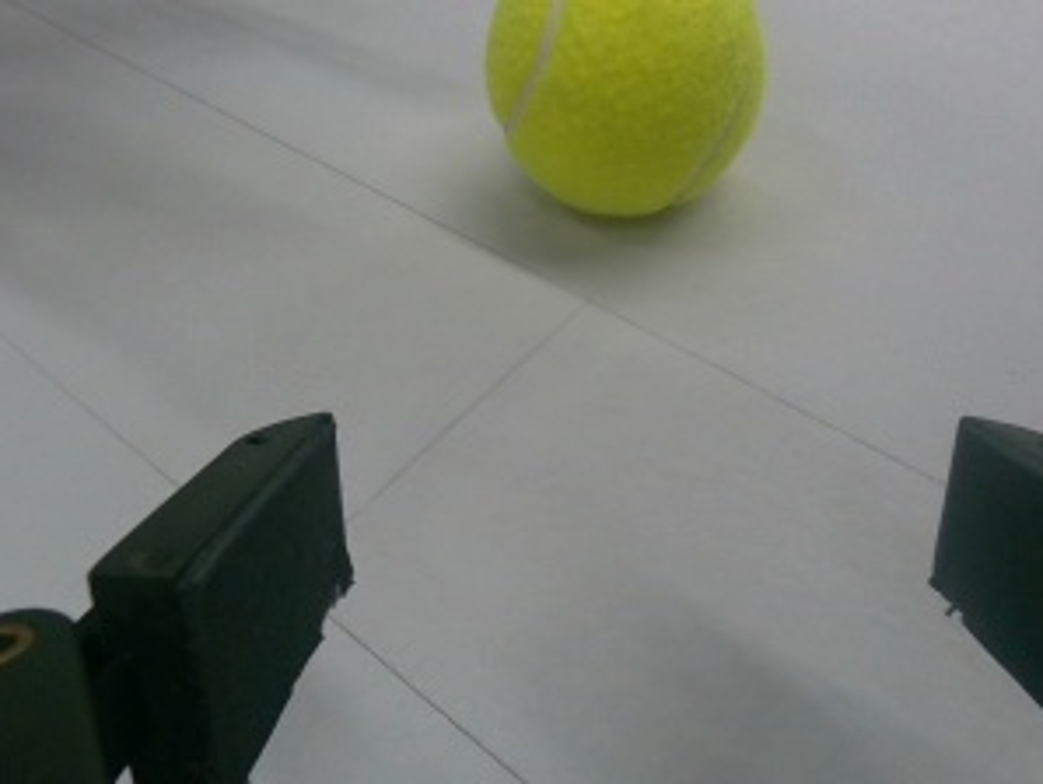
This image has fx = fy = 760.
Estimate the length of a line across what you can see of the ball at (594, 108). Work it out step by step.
Physical span ≈ 6.2 cm
Opposite edges: (491, 108), (761, 108)
Span in pixels = 761 - 491 = 270 px
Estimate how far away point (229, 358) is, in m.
0.17
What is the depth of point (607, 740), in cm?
12.1
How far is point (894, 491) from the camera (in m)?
0.15
